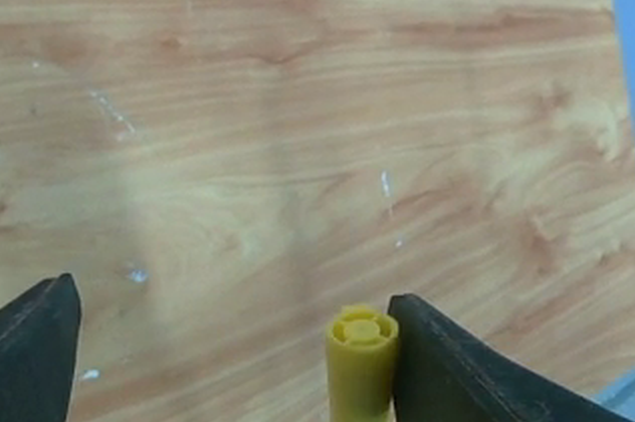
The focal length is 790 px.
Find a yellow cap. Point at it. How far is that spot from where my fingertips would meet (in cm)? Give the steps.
Where the fingertips would meet: at (229, 305), depth: about 14.9 cm
Yellow cap: at (362, 346), depth: about 13.2 cm
Ahead = object depth - fingertip depth = 13.2 - 14.9 = -1.7 cm
Right of the fingertips: about 2.2 cm
Down from the fingertips: about 0.5 cm
Total distance = sqrt(ahead^2 + right^2 + down^2) = sqrt((-1.7)^2 + 2.2^2 + 0.5^2) = 2.8 cm
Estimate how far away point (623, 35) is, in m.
0.633
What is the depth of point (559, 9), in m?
0.540
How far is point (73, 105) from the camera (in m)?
0.305
